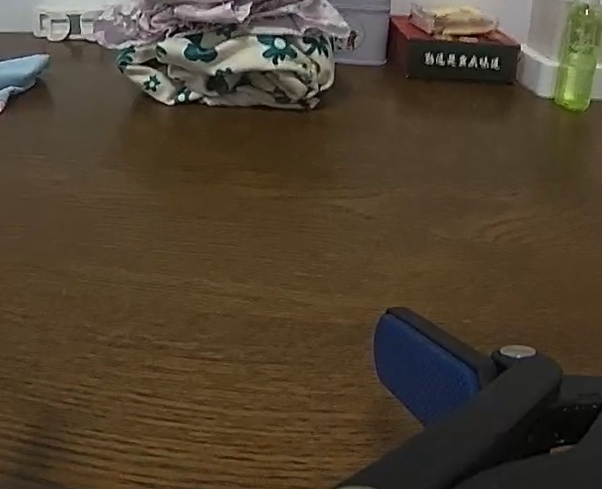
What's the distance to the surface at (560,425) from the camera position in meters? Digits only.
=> 0.086
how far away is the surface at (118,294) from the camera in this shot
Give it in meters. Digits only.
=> 0.264
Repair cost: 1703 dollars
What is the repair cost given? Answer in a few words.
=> 1703 dollars
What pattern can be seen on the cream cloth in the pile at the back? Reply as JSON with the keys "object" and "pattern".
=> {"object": "cream cloth", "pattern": "floral"}
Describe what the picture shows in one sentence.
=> A black and blue gripper reaches over a dark wooden surface, with folded patterned cloth, a red and black box and a green bottle along the back.
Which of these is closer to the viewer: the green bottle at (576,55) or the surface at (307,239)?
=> surface at (307,239)
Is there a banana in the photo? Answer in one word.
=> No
